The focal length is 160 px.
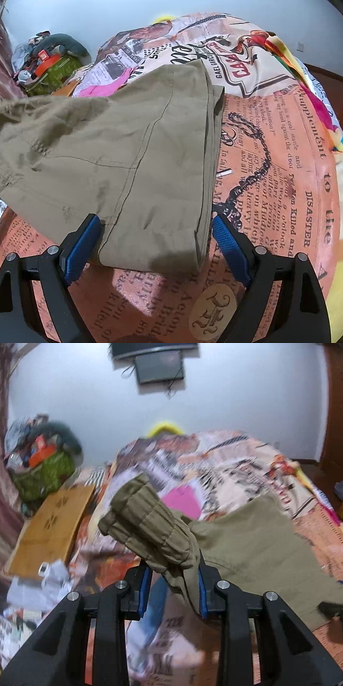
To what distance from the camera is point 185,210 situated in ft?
0.39

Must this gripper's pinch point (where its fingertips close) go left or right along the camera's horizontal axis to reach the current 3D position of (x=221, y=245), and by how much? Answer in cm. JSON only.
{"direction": "right", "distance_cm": 4.5}

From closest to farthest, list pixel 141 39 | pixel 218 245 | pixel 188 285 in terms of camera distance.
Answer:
pixel 188 285 < pixel 218 245 < pixel 141 39

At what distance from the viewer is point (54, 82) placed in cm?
108.6

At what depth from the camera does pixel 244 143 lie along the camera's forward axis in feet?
0.62

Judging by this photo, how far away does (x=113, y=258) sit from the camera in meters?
0.09

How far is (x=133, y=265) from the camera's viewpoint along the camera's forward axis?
0.09m

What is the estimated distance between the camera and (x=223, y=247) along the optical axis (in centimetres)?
9.0

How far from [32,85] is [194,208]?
1.94m

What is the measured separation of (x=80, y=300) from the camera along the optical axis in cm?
7.1

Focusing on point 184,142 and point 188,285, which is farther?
point 184,142

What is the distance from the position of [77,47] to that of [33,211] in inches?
70.90

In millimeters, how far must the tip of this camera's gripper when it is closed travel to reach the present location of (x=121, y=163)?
61

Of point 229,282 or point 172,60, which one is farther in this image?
point 172,60

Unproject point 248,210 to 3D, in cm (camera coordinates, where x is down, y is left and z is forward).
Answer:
(3.3, -6.7, 12.8)

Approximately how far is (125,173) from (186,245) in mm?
79

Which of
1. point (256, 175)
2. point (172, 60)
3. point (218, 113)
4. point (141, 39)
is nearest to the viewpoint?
point (256, 175)

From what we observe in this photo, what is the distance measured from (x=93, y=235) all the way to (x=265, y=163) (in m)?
0.18

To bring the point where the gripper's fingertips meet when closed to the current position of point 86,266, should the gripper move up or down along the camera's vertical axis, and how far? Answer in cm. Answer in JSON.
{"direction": "down", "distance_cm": 2.8}

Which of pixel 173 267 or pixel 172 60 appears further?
pixel 172 60

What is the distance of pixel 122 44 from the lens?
0.54 m

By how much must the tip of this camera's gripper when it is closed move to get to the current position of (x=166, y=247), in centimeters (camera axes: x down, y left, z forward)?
(0.9, -0.9, -3.3)

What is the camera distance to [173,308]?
0.238 ft

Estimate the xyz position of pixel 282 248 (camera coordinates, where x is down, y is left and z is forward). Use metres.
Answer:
(0.070, -0.105, 0.113)

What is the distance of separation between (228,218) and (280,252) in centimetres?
6.6

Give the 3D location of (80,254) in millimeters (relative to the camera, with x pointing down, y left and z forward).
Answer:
(45, 49, 70)

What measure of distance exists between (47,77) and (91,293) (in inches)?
68.86
